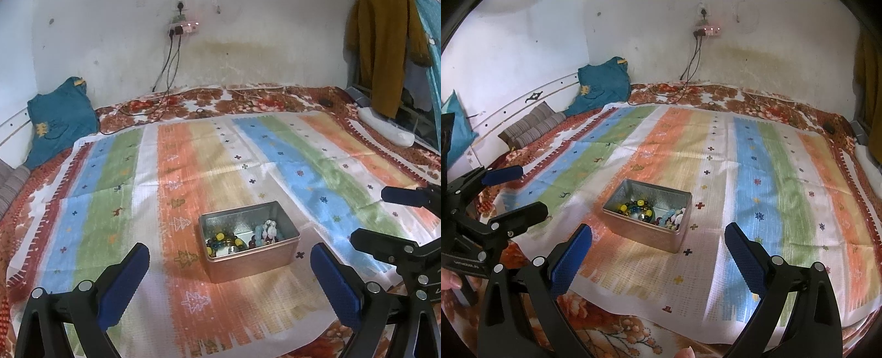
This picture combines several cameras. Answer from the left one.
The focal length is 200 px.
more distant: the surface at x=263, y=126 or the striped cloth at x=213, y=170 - The surface at x=263, y=126.
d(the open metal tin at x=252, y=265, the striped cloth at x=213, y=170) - 11.9 inches.
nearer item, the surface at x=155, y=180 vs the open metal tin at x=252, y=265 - The open metal tin at x=252, y=265.
